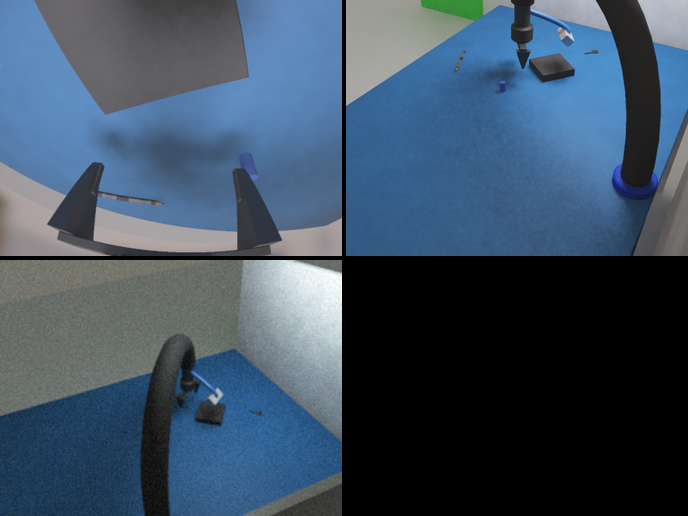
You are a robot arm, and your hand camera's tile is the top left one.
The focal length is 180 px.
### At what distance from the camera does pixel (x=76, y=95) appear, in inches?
5.5 inches

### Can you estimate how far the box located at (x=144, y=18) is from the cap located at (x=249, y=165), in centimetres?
16.4 centimetres

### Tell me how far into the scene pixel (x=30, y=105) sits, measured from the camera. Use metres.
0.151 metres

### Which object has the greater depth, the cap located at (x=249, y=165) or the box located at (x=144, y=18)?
The cap

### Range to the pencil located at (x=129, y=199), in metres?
0.281 metres

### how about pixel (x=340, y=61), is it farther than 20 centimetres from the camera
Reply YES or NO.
NO

